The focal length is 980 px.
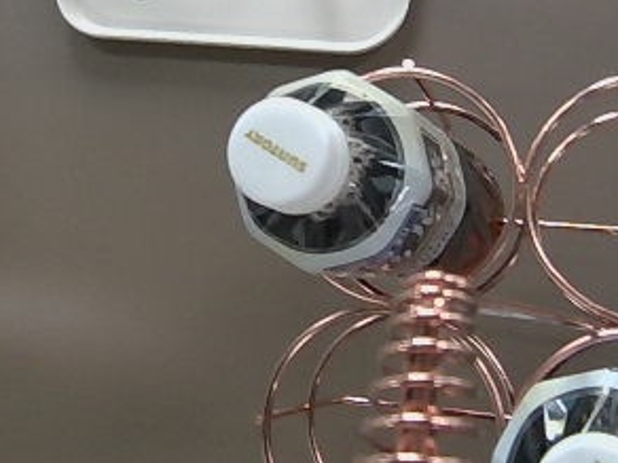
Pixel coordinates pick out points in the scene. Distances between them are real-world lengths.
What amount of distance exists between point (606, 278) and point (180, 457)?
0.253 metres

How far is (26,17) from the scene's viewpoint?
1.969 ft

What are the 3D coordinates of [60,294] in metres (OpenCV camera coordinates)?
(-0.146, 0.037, 0.583)

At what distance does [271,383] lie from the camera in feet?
1.814

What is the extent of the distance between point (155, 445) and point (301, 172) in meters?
0.312

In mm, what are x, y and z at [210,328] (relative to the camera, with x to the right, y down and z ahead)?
(-56, 55, 564)

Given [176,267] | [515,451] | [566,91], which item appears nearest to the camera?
[515,451]

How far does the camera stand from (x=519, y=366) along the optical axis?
1.744 ft

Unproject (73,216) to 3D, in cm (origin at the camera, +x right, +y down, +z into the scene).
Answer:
(-14.0, -0.9, 58.5)

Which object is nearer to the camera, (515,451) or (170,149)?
(515,451)

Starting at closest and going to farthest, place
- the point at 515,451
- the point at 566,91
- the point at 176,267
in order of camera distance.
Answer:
the point at 515,451 < the point at 566,91 < the point at 176,267

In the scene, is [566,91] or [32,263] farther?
[32,263]

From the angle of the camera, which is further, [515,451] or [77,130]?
[77,130]

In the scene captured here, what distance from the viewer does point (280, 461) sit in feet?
1.810

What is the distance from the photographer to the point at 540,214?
533 millimetres

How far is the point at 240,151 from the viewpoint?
305 millimetres

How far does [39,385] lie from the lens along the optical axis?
0.582 m

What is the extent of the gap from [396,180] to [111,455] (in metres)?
0.330

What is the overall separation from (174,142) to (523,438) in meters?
0.331

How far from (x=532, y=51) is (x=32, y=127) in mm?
298

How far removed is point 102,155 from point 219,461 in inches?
7.45

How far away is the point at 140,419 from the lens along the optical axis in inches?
22.38

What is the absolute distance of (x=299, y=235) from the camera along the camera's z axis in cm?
31.2
